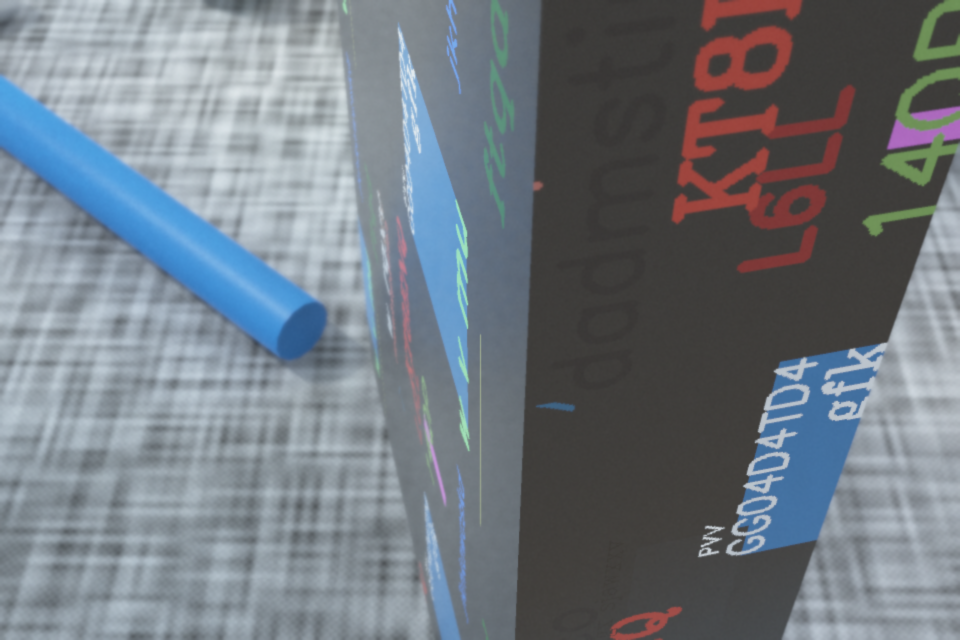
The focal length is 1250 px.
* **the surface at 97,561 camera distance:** 0.40m
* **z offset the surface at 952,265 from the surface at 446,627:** 0.16m
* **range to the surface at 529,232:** 0.14m
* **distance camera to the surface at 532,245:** 0.14m
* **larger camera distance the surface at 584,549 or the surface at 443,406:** The surface at 443,406
